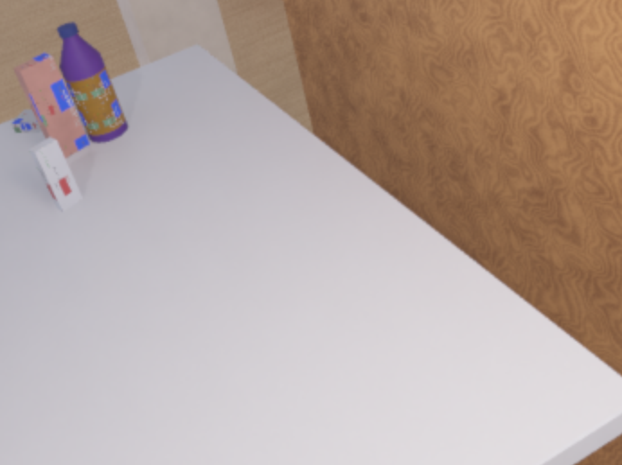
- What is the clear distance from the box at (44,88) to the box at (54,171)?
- 5 in.
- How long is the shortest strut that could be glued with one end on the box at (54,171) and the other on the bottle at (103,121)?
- 6 in.
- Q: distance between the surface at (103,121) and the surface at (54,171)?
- 7 in.
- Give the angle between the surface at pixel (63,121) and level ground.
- 90 degrees.
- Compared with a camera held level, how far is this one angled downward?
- 38 degrees.
